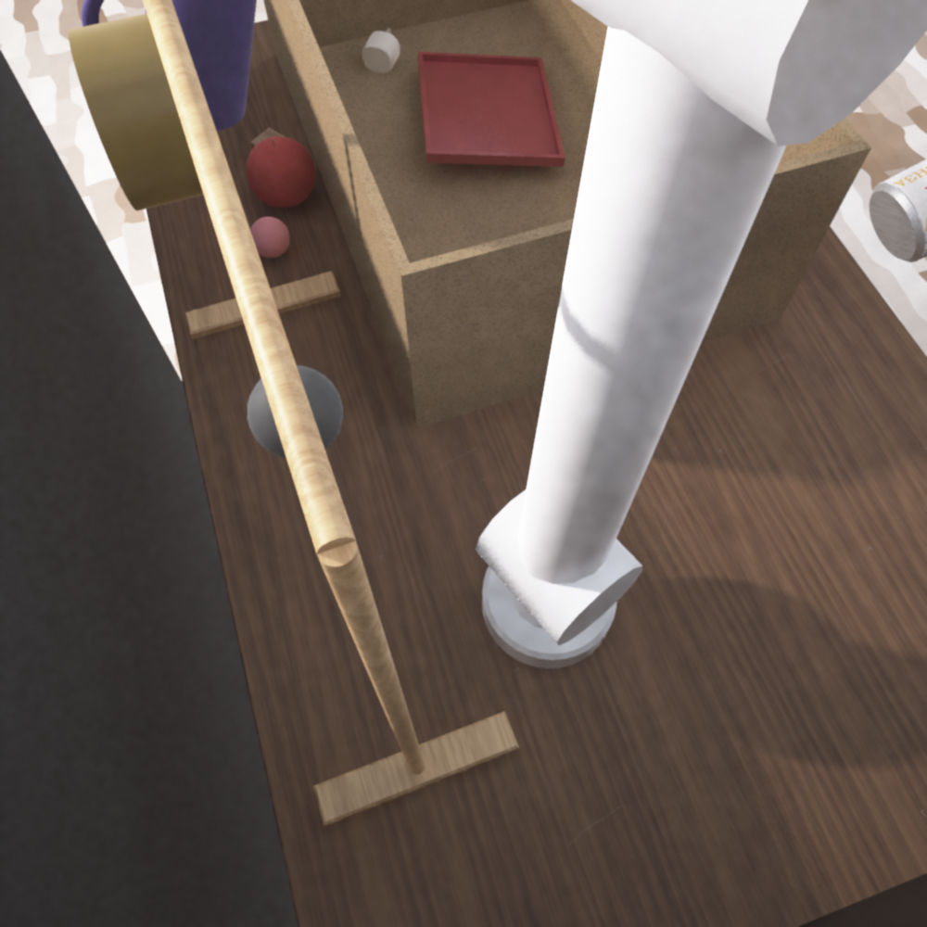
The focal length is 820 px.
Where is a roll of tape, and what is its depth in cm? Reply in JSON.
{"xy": [134, 110], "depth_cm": 40.9}
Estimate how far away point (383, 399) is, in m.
0.816
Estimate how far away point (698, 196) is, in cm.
26.7
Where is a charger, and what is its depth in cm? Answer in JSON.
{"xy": [381, 52], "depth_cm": 101.5}
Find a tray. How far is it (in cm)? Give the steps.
Pixel: (488, 110)
Edge pixels: (422, 107), (554, 111)
Span in pixels = √((554 - 422)² + (111 - 107)²) = 132 px
Physical span ≈ 15.7 cm
Distance = focal length · physical span / span in pixels = 820 · 15.7 / 132 = 97.5 cm
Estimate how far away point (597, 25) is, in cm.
103.5
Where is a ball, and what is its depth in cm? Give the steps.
Pixel: (270, 236)
Edge pixels: (264, 217), (278, 256)
Span in pixels = √((278 - 264)² + (256 - 217)²) = 41 px
Physical span ≈ 4.2 cm
Distance = focal length · physical span / span in pixels = 820 · 4.2 / 41 = 84.0 cm
